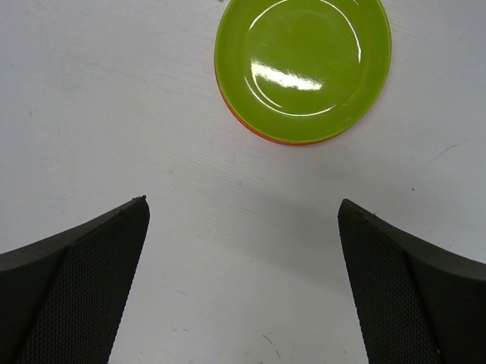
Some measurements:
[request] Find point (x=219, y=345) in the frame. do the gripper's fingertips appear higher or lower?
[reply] Higher
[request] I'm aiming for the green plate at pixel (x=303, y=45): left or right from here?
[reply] right
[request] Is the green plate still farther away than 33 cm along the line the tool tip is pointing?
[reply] No
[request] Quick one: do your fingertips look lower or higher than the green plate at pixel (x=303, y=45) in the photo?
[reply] Lower
